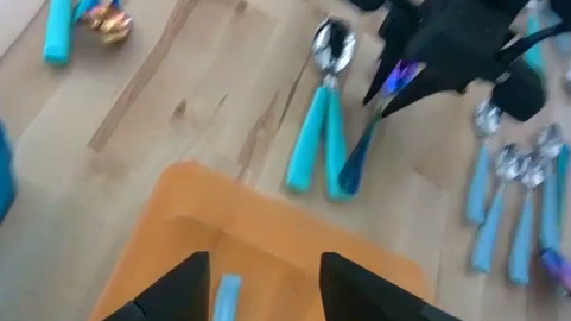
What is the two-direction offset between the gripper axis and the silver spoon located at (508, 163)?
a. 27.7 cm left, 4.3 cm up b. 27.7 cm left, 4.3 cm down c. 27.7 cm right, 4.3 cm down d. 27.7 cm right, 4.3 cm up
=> c
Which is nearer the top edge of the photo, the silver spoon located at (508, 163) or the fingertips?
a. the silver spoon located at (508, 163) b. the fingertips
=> a
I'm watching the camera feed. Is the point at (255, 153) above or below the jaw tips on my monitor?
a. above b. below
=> a
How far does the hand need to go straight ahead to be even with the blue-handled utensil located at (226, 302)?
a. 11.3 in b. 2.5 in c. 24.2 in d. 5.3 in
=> d
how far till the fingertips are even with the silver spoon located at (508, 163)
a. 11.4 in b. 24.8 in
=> a
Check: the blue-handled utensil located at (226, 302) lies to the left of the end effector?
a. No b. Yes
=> b
